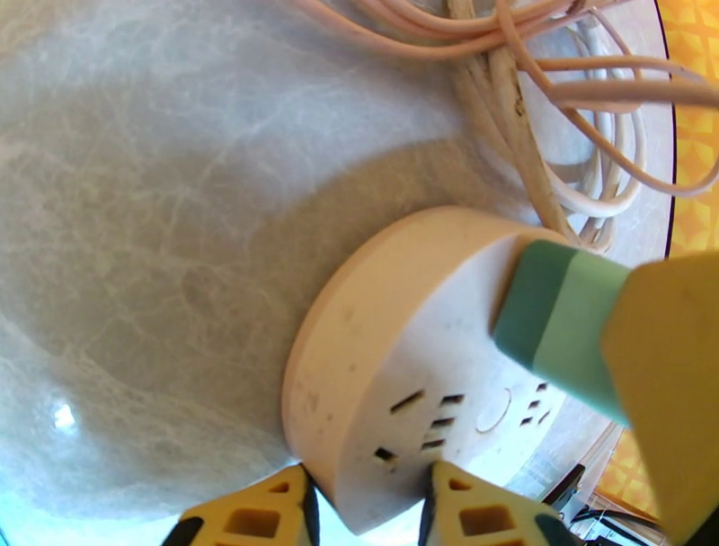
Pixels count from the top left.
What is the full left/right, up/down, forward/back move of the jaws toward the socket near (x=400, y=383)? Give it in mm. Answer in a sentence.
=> The hand-frame displacement from the fingertips to the socket near (x=400, y=383) is 5 mm to the right, 38 mm up and 6 mm back.
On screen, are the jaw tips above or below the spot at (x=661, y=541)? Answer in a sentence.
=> In the shot, the jaw tips are above the spot at (x=661, y=541).
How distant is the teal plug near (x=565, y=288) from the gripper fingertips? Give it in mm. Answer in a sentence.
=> From the fingertips, the distance to the teal plug near (x=565, y=288) comes to 66 mm.
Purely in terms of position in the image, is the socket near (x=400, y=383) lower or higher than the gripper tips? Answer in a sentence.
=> In the image, the socket near (x=400, y=383) appears higher than the gripper tips.
